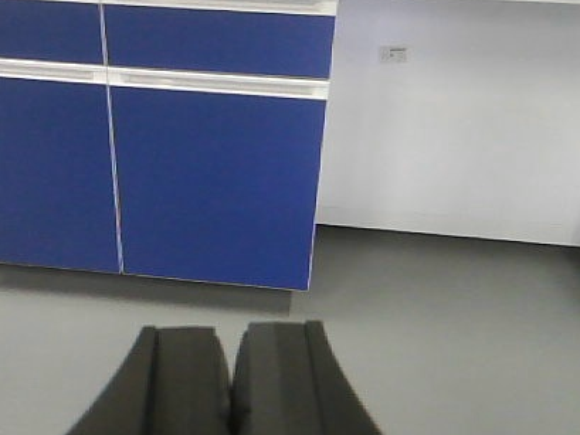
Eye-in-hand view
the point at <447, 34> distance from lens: 148 centimetres
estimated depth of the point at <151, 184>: 131 centimetres
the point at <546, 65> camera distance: 150 centimetres
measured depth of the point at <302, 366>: 10 centimetres
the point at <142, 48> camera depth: 116 centimetres
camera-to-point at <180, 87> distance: 120 centimetres
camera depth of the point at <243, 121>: 123 centimetres
